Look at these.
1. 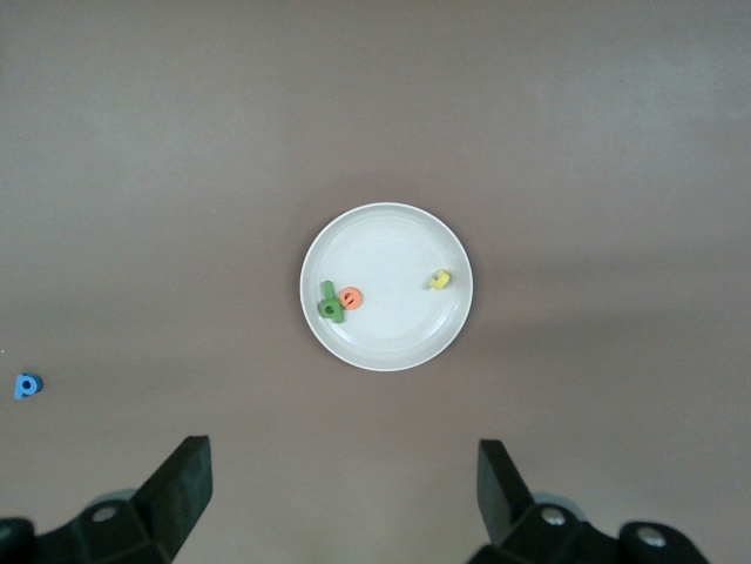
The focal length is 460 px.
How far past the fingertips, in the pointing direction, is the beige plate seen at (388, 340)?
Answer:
38.7 cm
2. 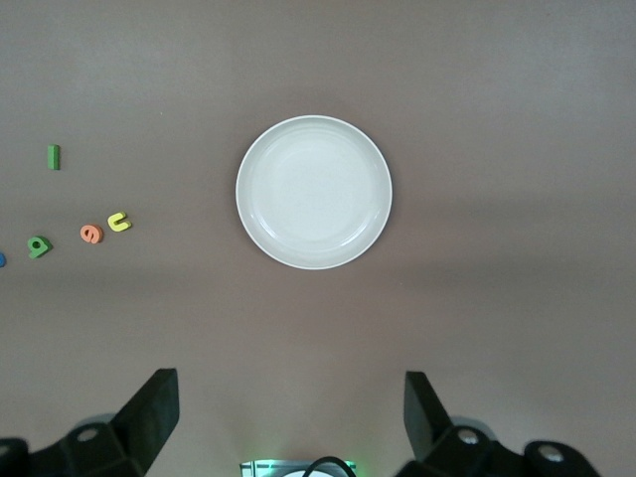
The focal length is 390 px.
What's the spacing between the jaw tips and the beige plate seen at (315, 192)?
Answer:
36.5 cm
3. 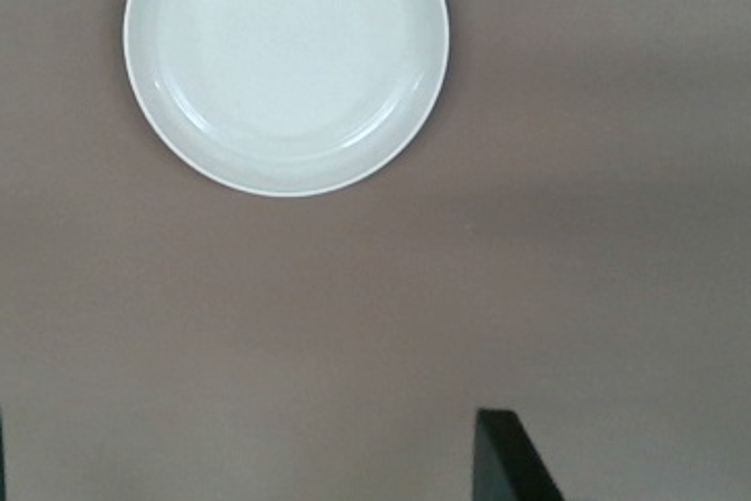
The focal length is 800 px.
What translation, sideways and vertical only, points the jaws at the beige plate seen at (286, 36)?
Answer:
0.6 cm right, then 8.2 cm up
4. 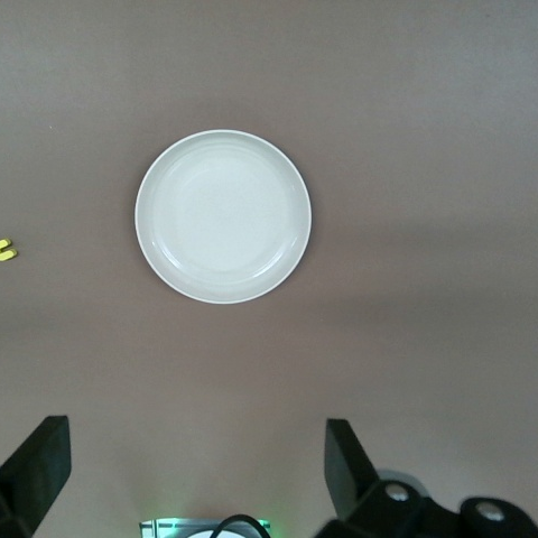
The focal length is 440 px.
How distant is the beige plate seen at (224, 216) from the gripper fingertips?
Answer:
36.5 cm
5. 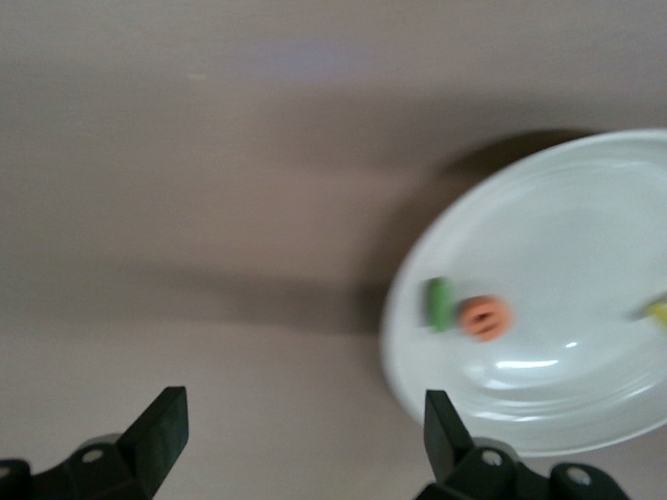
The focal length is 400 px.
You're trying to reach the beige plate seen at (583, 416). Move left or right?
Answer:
right
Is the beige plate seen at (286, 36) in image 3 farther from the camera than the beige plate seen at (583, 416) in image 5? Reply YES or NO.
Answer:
YES
